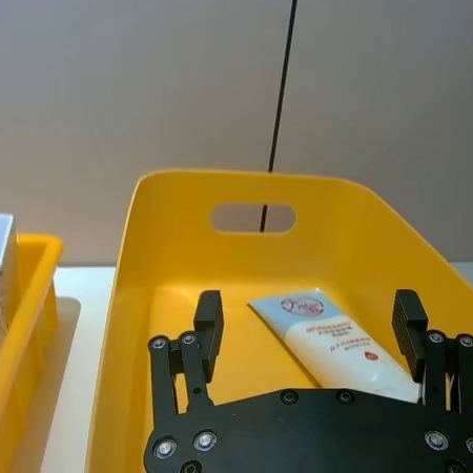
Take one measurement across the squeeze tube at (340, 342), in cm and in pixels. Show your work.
True size ≈ 5.5 cm
Edges: (311, 374), (358, 325)
Apparent size = sqrt((358 - 311)^2 + (374 - 325)^2) = 68 px
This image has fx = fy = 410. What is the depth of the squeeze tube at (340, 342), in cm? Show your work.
Distance = focal length * true size / apparent size = 410 * 5.5 / 68 = 33.2 cm
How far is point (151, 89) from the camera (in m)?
0.34
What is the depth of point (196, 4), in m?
0.32
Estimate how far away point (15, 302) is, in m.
0.26
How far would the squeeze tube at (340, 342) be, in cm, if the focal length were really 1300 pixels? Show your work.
Distance = focal length * true size / apparent size = 1300 * 5.5 / 68 = 105.1 cm
